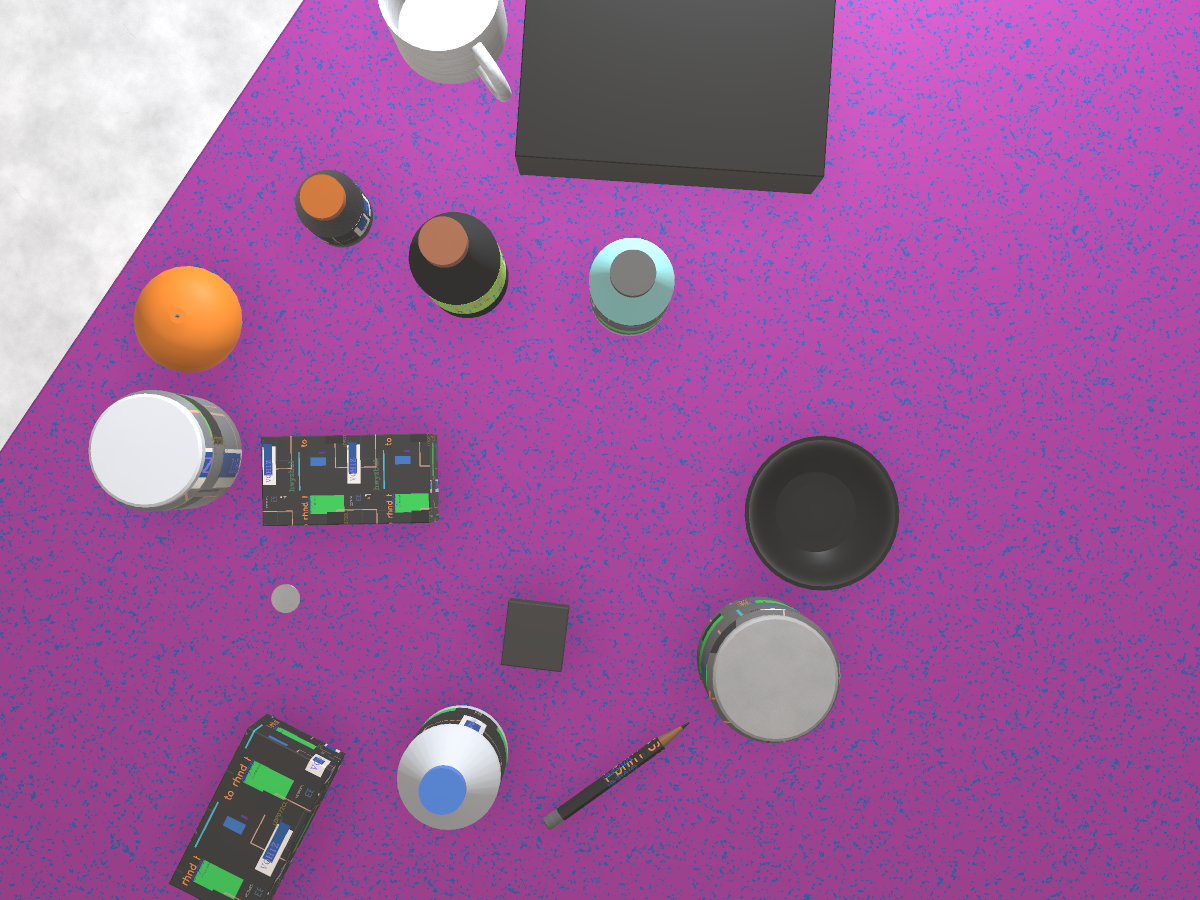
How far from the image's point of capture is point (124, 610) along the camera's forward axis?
1446 millimetres

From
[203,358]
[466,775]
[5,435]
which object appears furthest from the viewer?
[5,435]

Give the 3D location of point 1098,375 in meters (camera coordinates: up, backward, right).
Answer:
(0.055, -1.448, 0.365)

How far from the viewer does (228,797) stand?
136.5 centimetres

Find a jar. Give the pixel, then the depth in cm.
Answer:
[768,669], 129.3 cm

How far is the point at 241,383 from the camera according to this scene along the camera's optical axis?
1.448 m

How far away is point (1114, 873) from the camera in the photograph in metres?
1.444

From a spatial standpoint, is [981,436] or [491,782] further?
[981,436]

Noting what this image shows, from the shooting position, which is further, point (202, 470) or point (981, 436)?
point (981, 436)

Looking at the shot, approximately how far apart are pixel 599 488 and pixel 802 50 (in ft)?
1.132

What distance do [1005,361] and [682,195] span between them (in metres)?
0.266

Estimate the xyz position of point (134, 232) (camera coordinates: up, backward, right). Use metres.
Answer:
(0.237, -2.150, -0.507)

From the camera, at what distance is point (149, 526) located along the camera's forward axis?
1447 mm

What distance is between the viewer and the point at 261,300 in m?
1.449

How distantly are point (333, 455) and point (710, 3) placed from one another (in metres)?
0.408

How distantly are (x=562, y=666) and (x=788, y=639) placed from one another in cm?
21.6

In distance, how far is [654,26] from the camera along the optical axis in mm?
1364

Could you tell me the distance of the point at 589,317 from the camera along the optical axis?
1.448 m
